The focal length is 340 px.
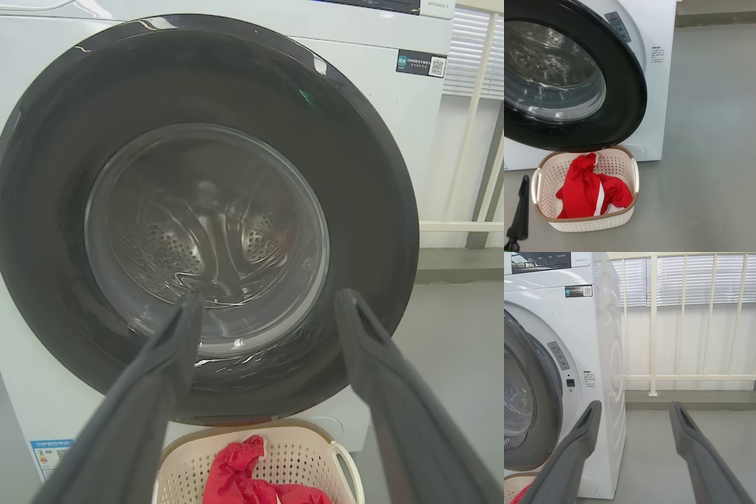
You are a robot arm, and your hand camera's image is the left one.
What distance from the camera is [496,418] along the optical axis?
780 mm

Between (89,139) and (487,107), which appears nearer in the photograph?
(89,139)

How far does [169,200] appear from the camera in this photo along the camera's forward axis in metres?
0.49

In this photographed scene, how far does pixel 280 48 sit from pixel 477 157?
1.70 metres

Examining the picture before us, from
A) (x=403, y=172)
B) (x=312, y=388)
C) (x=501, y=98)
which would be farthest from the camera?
(x=501, y=98)

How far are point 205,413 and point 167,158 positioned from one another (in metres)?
0.37

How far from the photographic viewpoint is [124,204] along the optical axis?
1.571 feet

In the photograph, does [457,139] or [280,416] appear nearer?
[280,416]

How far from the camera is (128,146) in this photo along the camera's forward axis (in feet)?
1.38

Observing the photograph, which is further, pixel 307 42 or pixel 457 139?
pixel 457 139

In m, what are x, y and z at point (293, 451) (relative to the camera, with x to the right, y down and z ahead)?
(0.078, 0.367, 0.603)

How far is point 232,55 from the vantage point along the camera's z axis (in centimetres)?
35.2

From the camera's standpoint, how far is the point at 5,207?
40.2 cm

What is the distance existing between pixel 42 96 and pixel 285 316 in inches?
15.83

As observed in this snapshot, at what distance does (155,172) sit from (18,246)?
185 millimetres

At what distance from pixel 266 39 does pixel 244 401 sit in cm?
46.5

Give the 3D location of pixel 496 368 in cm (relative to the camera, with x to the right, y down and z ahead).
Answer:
(74.1, 35.3, 96.3)

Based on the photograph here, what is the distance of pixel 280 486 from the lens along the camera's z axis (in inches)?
21.60

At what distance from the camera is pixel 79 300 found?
0.46m

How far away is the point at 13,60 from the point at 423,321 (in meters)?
1.31

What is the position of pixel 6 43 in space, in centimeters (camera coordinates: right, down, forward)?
(-26.3, -22.4, 37.8)

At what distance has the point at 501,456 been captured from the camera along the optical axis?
2.233 feet

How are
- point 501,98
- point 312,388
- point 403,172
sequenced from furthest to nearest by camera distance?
point 501,98, point 312,388, point 403,172
